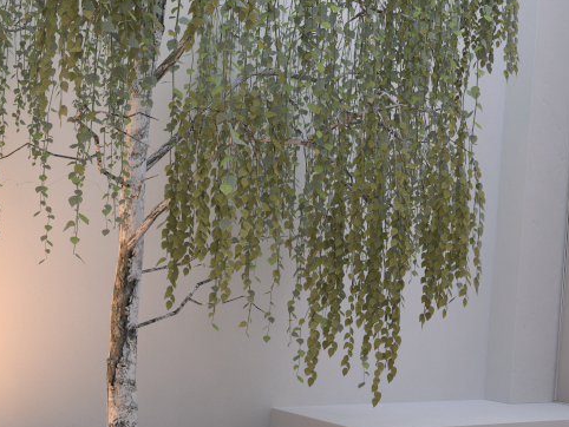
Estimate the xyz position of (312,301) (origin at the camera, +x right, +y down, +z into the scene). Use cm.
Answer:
(8, 23, 260)

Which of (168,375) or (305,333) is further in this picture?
(305,333)

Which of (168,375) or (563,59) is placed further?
(563,59)

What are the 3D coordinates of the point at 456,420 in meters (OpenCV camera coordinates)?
(0.69, 0.83, 3.86)

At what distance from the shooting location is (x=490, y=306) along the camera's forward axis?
4695 millimetres

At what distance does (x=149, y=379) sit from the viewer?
3843 mm

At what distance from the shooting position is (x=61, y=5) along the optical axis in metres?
2.23

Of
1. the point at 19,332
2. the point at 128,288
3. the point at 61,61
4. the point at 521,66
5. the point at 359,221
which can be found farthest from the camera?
the point at 521,66

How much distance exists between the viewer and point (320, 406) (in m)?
4.19

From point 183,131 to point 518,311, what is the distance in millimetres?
2481

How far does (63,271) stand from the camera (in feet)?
12.1

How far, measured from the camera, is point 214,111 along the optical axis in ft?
8.19

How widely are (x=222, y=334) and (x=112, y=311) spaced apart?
2.72 ft

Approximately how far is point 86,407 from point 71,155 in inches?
36.0

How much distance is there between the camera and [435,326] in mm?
4526

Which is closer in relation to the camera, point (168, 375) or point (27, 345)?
point (27, 345)

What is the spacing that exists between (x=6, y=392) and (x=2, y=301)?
316mm

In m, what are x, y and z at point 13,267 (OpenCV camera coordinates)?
(-0.92, 0.19, 3.62)

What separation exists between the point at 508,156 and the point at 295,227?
1.19 metres

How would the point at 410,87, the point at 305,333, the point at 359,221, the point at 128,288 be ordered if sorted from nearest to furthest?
the point at 359,221, the point at 410,87, the point at 128,288, the point at 305,333

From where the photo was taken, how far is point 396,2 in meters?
2.84

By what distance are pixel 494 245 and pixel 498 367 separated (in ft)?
1.93

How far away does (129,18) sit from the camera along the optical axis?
7.86 feet
